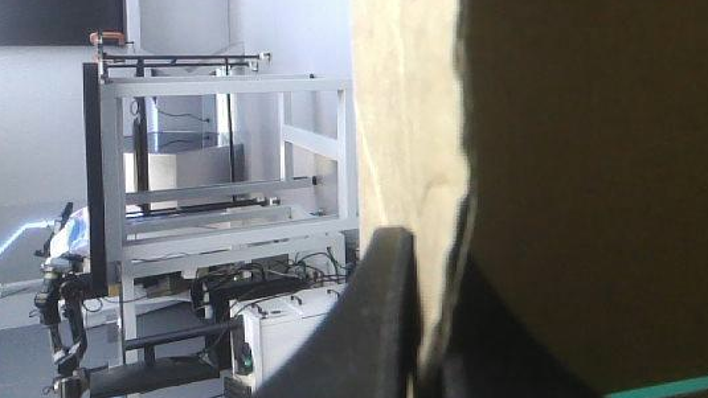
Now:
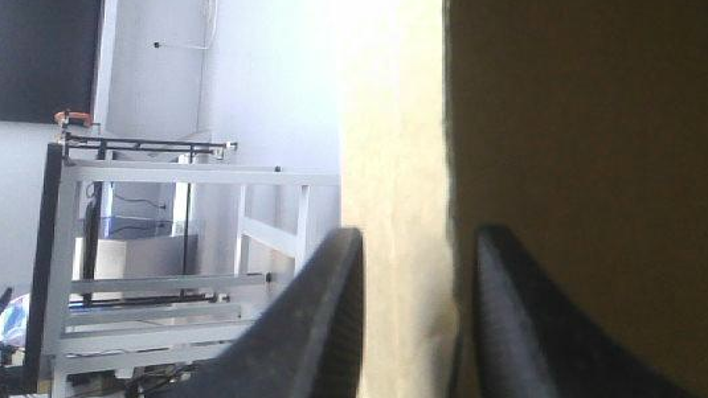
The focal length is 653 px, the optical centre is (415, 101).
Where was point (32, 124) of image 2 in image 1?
[72, 47]
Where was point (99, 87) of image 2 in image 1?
[129, 6]
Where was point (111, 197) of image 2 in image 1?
[156, 113]
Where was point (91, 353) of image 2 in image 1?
[155, 258]
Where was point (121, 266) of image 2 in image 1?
[173, 177]
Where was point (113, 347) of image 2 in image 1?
[175, 251]
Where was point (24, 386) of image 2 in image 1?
[96, 291]
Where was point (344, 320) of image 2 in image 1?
on the gripper
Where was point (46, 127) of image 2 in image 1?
[84, 49]
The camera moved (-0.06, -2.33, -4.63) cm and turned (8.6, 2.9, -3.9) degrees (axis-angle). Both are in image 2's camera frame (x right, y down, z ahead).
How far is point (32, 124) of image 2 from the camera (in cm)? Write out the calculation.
Match in image 1: (72, 47)
Lens distortion: small
Corrected for the turn = (72, 47) rotated by (-8.6, -2.9, 3.9) degrees = (31, 120)
Shift in y = 120 - 124 = -4 px, too small to triangulate
Depth by eye ~ 432.5 cm
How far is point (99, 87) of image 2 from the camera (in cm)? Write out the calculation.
Match in image 1: (129, 6)
Lens distortion: small
Corrected for the turn = (129, 6) rotated by (-8.6, -2.9, 3.9) degrees = (97, 83)
Shift in y = 83 - 87 = -4 px, too small to triangulate
Depth by eye ~ 459.0 cm
